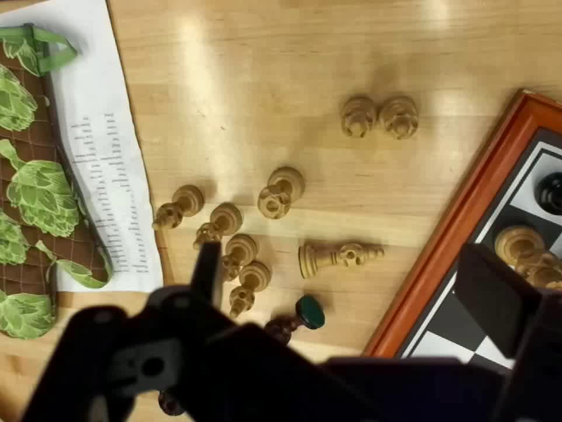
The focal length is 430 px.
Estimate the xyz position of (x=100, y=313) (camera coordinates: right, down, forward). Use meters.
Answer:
(-0.044, 0.025, 0.102)

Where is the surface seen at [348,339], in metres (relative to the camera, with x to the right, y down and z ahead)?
(0.061, 0.118, 0.396)

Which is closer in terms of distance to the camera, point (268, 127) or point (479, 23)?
point (479, 23)

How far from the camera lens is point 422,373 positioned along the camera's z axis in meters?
0.093

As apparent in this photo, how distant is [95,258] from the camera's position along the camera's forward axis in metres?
0.407

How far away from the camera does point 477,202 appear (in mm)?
318

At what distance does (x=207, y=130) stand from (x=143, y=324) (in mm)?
262

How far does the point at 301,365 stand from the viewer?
85mm

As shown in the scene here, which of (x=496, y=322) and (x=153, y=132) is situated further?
(x=153, y=132)

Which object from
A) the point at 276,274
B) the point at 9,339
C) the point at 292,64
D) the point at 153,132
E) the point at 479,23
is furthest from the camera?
the point at 9,339

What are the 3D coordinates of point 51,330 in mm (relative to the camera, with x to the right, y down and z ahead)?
(-250, 130, 456)

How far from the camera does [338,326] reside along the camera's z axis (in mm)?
393

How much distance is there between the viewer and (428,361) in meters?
0.098

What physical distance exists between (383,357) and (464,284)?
0.242m

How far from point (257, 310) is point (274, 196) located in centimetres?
13.4

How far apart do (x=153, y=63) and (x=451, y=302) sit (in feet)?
0.999

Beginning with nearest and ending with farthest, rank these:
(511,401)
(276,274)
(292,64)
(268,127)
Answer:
1. (511,401)
2. (292,64)
3. (268,127)
4. (276,274)

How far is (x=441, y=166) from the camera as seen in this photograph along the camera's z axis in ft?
1.061

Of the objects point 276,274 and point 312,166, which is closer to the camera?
point 312,166

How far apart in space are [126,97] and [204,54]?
0.260 ft

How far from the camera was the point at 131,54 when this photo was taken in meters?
0.344

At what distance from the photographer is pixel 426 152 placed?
12.69 inches

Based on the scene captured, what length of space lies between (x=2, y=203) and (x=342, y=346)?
34.8 centimetres
